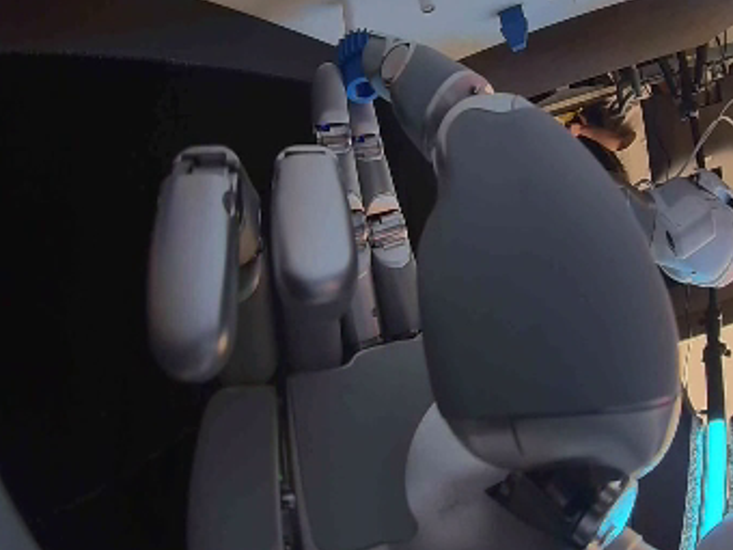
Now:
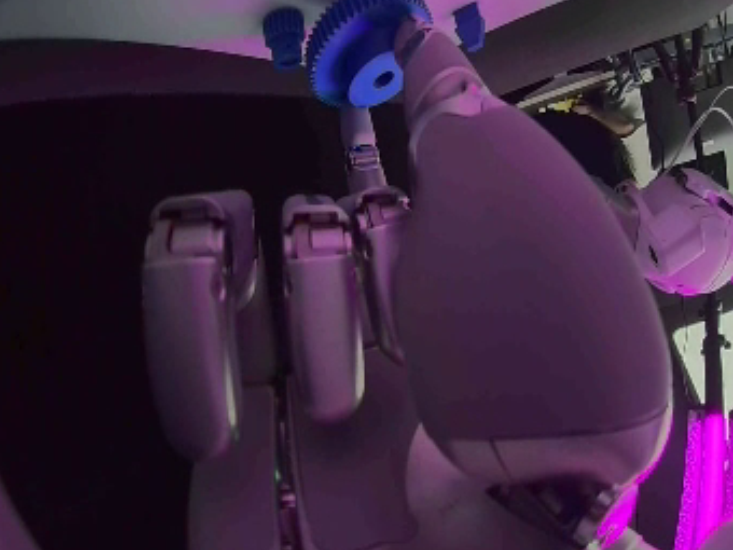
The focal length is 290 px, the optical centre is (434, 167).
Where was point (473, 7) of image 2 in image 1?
[518, 9]
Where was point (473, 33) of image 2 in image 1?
[518, 33]
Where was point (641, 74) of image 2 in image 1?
[642, 90]
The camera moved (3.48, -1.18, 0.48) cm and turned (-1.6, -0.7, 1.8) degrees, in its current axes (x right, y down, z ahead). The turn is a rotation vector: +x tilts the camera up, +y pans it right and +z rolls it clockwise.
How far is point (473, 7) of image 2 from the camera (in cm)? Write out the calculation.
Match in image 1: (518, 9)
Lens distortion: too large to triangulate
Depth ≈ 18.9 cm
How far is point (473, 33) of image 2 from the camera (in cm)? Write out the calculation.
Match in image 1: (518, 33)
Lens distortion: too large to triangulate
Depth ≈ 19.1 cm
